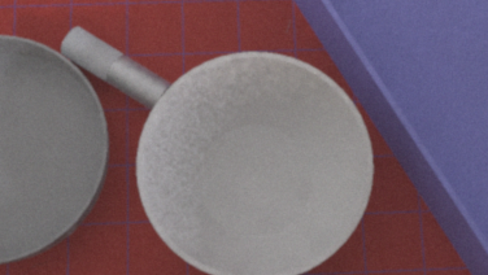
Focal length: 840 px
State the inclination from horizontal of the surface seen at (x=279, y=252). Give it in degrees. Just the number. 48
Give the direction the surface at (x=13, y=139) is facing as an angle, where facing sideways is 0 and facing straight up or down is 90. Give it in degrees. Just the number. 90
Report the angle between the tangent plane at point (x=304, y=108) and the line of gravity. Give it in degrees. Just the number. 40
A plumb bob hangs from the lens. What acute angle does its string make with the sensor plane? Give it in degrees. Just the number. 76
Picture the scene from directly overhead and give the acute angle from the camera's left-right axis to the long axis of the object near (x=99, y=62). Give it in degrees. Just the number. 33
